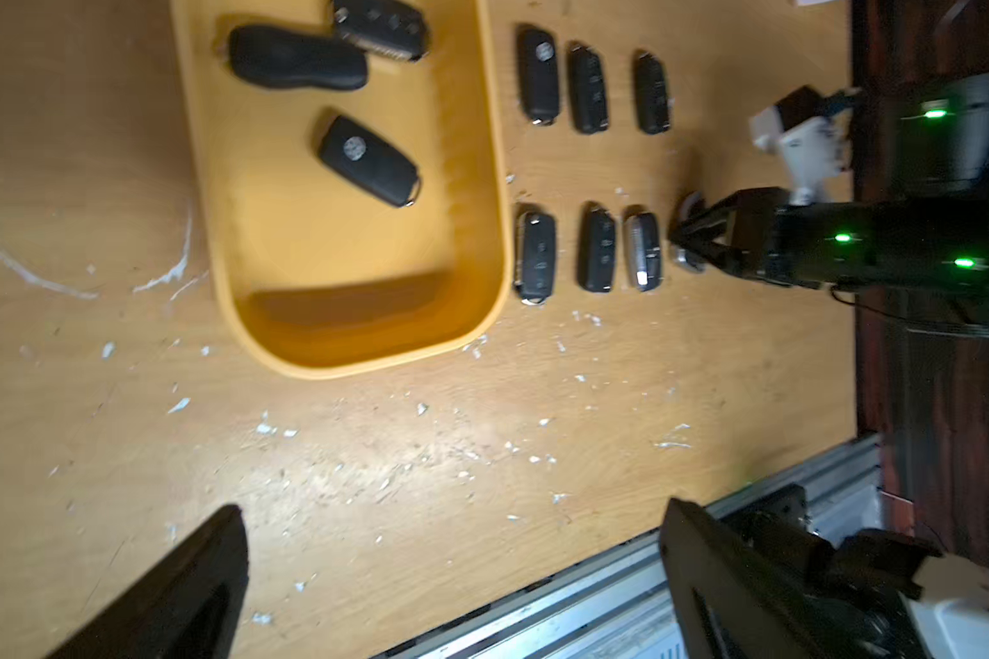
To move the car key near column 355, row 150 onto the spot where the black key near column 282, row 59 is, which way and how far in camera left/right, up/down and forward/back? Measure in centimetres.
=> 3.8 left; 4.4 up; 2.2 back
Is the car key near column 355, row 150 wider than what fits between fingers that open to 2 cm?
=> yes
